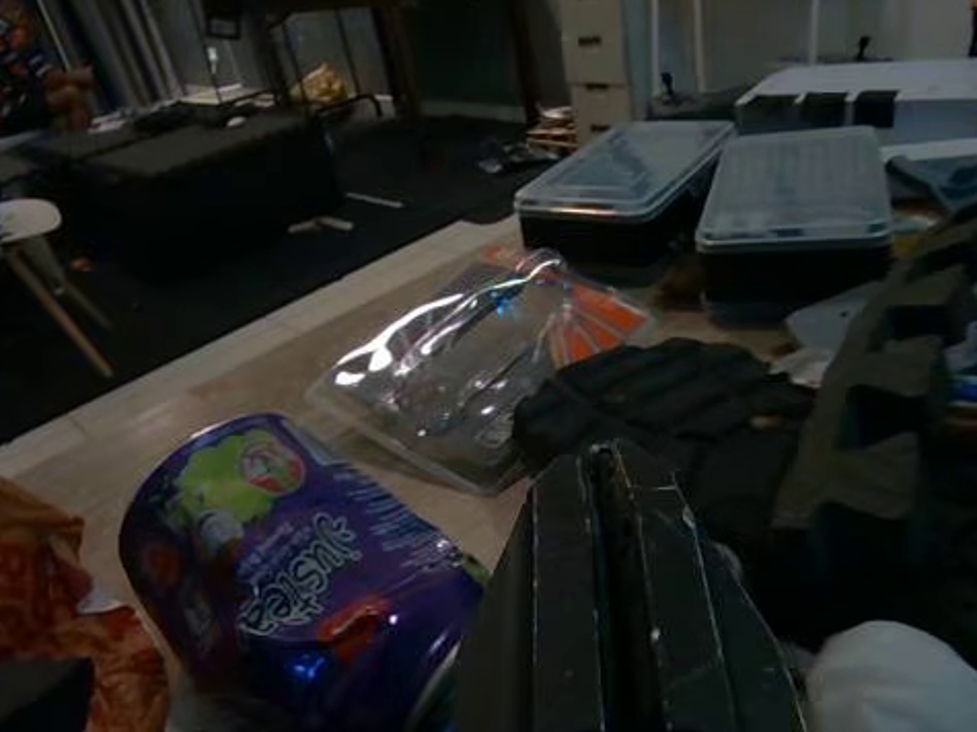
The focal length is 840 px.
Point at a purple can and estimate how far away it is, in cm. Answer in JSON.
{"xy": [291, 580], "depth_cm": 20.5}
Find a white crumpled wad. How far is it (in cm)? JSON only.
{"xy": [928, 722], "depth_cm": 15.7}
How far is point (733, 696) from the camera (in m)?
0.068
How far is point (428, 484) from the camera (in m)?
0.322
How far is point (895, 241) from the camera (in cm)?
40.3
